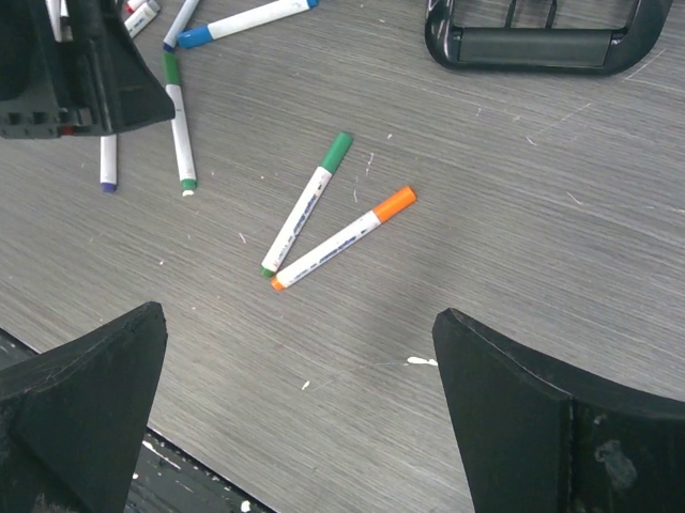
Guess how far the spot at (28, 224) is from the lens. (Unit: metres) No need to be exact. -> 0.42 metres
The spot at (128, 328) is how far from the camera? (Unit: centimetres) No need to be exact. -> 12 centimetres
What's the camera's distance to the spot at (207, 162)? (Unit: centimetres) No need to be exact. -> 38 centimetres
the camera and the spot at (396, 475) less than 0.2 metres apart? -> nope
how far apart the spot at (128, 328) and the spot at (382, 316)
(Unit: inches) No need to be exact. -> 9 inches
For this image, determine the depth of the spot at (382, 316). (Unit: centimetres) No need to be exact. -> 33 centimetres
